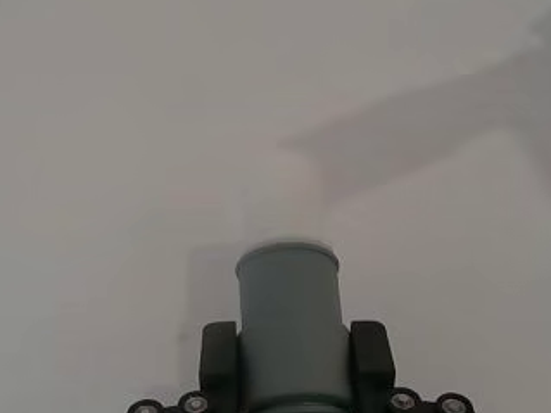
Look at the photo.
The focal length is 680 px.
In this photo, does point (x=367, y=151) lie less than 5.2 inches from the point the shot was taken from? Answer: Nope
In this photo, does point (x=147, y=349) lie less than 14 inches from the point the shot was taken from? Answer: Yep
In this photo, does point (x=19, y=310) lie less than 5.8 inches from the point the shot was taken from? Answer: Nope
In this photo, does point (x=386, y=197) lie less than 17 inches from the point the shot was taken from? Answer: Yep
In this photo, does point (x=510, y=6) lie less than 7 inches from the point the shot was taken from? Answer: Nope
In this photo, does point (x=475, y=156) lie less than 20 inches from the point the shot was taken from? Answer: Yep
